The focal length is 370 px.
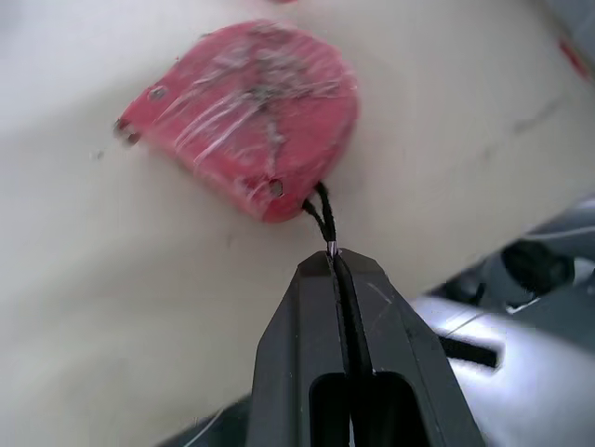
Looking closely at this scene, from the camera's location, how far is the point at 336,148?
99 mm

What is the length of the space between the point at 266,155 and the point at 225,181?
0.013 meters

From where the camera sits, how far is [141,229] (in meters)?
0.104

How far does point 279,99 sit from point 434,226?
0.187ft

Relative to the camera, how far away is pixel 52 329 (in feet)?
0.315

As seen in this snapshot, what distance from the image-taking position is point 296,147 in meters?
0.097

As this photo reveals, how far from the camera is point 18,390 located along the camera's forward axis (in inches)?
3.59

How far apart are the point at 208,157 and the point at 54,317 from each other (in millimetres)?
60

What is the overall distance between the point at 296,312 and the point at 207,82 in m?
0.071

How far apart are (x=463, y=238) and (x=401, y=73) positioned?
58 mm

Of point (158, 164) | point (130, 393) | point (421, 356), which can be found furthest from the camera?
point (158, 164)

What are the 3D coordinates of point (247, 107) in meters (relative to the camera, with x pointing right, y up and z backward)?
(-0.015, 0.032, -0.101)

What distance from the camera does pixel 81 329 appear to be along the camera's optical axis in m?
0.096

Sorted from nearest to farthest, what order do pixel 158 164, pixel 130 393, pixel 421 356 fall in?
pixel 421 356, pixel 130 393, pixel 158 164

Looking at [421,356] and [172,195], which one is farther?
[172,195]

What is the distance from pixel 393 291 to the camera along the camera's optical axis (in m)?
0.075

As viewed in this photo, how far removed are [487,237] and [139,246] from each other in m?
0.099

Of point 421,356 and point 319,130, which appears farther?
point 319,130

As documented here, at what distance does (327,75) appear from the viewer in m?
0.106

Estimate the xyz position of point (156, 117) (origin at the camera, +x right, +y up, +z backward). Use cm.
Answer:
(-3.9, 2.9, -10.0)

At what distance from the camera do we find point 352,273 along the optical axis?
0.082 m

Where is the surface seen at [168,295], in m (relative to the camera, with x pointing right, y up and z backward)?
(-0.035, -0.019, -0.098)
